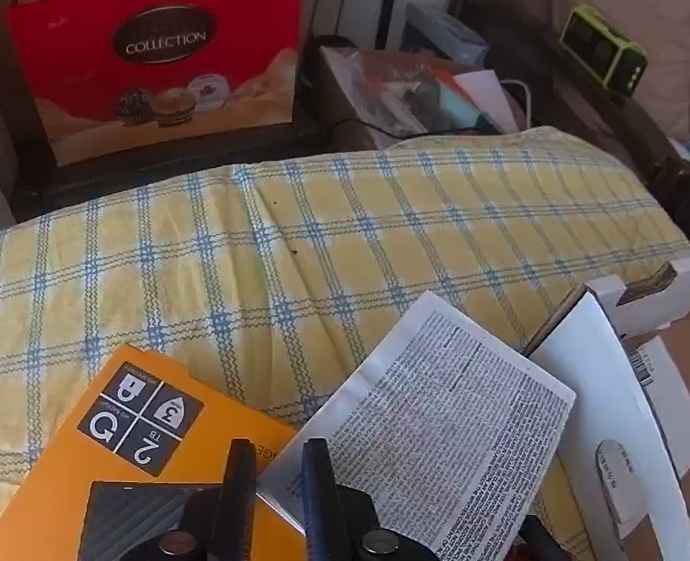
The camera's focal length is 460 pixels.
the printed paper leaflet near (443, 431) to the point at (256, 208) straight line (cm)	15.5
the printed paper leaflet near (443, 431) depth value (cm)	13.1
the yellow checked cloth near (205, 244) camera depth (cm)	21.6
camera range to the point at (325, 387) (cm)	18.3
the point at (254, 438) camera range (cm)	12.4
